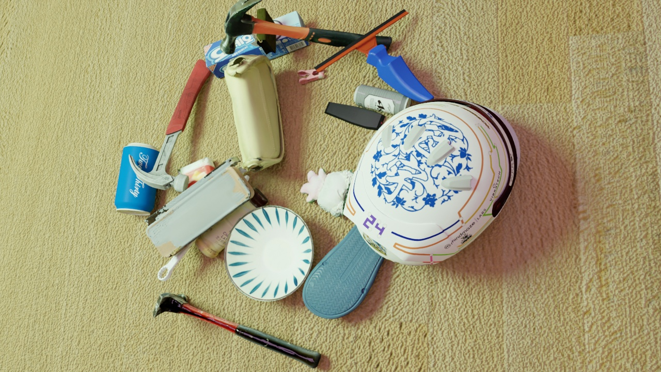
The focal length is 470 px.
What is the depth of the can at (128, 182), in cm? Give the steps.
Opposite edges: (143, 143), (131, 214)
Physical size across the view ≈ 15.5 cm
Size in the image = √((143 - 131)² + (214 - 143)²) = 72 px
Depth = focal length · physical size / size in the image = 470 · 15.5 / 72 = 101.2 cm
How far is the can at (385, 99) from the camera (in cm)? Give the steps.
Opposite edges: (354, 93), (409, 106)
Physical size across the view ≈ 11.2 cm
Size in the image = √((409 - 354)² + (106 - 93)²) = 57 px
Depth = focal length · physical size / size in the image = 470 · 11.2 / 57 = 92.4 cm
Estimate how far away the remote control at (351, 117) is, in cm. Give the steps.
Opposite edges: (326, 107), (382, 124)
Physical size across the view ≈ 11.9 cm
Size in the image = √((382 - 326)² + (124 - 107)²) = 59 px
Depth = focal length · physical size / size in the image = 470 · 11.9 / 59 = 94.8 cm
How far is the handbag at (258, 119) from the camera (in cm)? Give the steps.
Opposite edges: (245, 55), (267, 168)
Physical size across the view ≈ 22.7 cm
Size in the image = √((267 - 245)² + (168 - 55)²) = 115 px
Depth = focal length · physical size / size in the image = 470 · 22.7 / 115 = 92.8 cm
